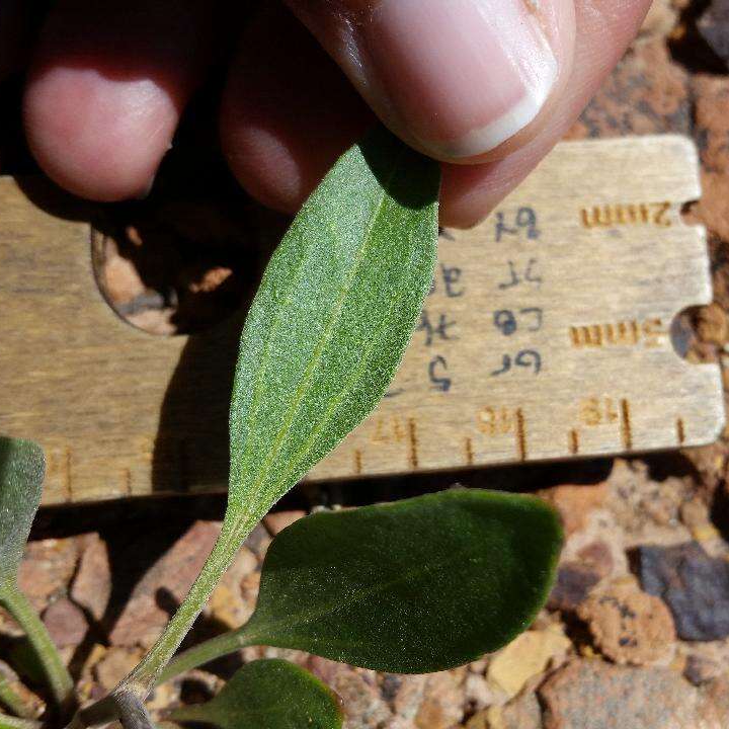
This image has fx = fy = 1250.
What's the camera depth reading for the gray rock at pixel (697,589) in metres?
Roughly 0.127m.
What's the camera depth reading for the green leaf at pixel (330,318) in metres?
0.104m from the camera.
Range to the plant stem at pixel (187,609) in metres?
It's about 0.104m away.
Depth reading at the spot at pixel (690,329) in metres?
It's 0.135m away.
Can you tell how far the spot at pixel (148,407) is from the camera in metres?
Approximately 0.121m.
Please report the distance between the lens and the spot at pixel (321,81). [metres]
Roughly 0.122m.
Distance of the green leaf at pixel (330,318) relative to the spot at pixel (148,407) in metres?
I get 0.027m.
